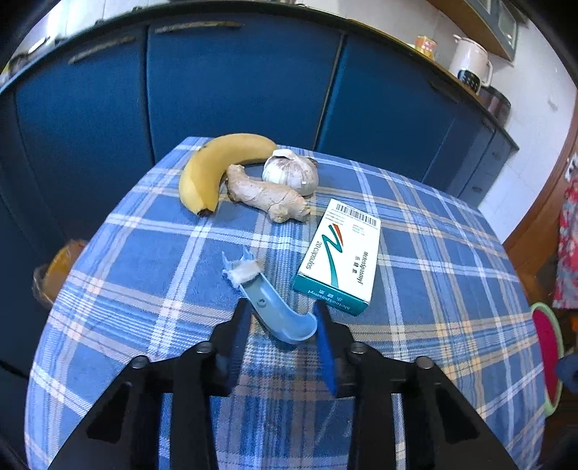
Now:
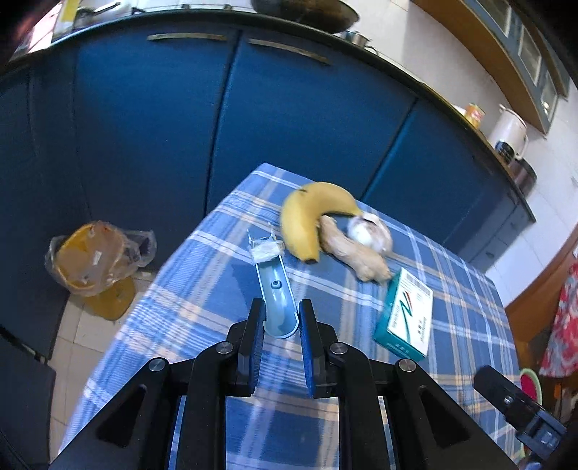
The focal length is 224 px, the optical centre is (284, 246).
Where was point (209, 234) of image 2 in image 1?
[118, 214]
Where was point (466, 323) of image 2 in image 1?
[445, 257]
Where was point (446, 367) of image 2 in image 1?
[418, 314]
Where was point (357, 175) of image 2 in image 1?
[302, 127]
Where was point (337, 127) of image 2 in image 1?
[265, 84]
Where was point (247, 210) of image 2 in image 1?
[158, 183]
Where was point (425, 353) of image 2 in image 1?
[367, 297]
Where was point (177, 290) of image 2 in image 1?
[87, 269]
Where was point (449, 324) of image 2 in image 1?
[417, 260]
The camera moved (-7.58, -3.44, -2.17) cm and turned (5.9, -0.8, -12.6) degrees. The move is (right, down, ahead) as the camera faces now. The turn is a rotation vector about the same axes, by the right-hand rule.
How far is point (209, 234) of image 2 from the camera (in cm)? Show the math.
Same point in image 1: (118, 214)
Lens distortion: too large to triangulate
Estimated depth ≈ 19.3 cm
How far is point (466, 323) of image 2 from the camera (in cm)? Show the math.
Same point in image 1: (445, 257)
Lens distortion: too large to triangulate
Estimated depth ≈ 21.1 cm
